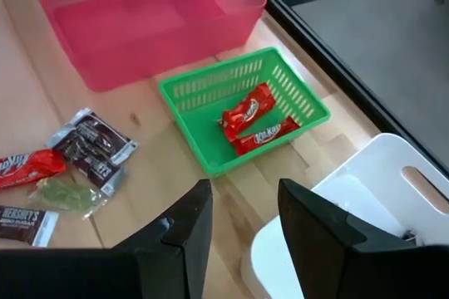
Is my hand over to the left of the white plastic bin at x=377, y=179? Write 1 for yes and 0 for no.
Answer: 1
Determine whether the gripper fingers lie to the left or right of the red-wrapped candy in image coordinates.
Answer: right
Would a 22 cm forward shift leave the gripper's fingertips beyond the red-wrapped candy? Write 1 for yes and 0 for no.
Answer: 1
